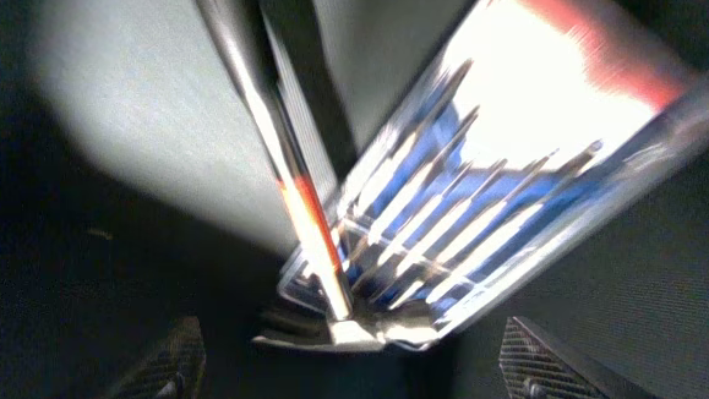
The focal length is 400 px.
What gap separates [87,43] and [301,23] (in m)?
0.065

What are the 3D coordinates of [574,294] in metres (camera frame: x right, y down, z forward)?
(0.082, 0.035, 0.148)

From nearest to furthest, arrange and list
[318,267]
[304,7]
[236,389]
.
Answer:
[304,7], [318,267], [236,389]

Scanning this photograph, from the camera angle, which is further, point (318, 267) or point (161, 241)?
point (161, 241)

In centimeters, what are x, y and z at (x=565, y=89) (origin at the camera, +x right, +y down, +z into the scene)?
(6.2, -3.2, 11.7)

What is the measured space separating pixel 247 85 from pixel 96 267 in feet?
0.354

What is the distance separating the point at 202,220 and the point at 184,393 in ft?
0.271

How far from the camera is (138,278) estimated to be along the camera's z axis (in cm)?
16.1

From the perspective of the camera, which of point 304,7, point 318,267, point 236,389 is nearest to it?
point 304,7

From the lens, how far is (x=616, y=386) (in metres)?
0.061

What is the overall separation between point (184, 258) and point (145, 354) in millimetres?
103

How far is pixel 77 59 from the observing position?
0.120 metres

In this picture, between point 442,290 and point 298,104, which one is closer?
point 298,104

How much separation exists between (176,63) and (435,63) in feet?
0.255

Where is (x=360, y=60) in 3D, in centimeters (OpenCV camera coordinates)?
(0.2, -4.1, 11.8)

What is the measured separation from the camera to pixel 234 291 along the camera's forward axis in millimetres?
178

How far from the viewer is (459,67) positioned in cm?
11.5

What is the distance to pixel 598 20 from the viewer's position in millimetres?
106

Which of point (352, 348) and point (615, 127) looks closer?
point (615, 127)

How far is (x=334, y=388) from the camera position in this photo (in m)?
0.181

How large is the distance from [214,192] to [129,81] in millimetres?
46

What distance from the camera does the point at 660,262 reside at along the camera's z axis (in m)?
0.126

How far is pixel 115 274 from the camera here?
0.157 m
